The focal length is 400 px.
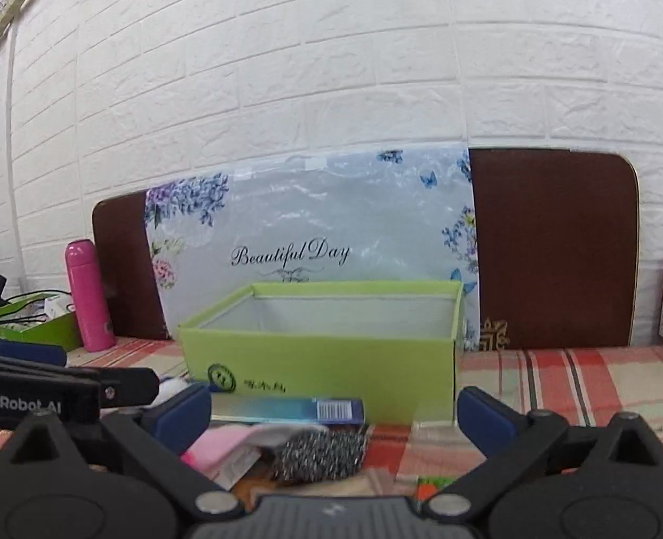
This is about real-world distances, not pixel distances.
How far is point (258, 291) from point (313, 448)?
30.5cm

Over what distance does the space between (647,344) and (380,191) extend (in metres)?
0.416

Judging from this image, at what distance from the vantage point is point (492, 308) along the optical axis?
446 mm

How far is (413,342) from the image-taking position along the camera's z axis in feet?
0.995

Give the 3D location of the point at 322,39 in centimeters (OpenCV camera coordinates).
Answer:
(-1.2, -30.6, 46.5)

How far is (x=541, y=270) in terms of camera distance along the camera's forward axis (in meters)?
0.417

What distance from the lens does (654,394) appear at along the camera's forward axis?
275 mm

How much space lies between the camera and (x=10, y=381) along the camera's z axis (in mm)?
110

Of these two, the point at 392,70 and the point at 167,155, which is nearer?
the point at 392,70

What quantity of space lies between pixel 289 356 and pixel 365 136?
287mm

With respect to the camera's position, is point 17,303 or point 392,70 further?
point 17,303

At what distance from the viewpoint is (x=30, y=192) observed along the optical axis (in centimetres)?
72.4

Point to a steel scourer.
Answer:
[324,453]

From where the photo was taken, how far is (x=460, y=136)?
1.445 feet

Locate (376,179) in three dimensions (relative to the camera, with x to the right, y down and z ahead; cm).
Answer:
(5.3, -10.7, 46.0)

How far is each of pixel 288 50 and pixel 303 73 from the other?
1.72 inches

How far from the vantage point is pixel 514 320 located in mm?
439

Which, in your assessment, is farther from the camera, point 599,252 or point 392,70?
point 392,70
